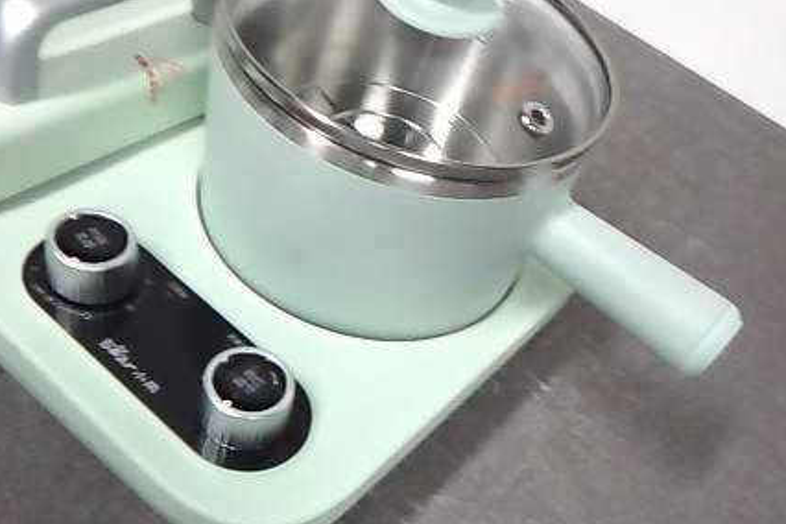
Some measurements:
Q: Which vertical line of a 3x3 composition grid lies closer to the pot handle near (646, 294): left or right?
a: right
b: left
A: a
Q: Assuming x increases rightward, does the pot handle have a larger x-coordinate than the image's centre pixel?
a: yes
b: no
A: a
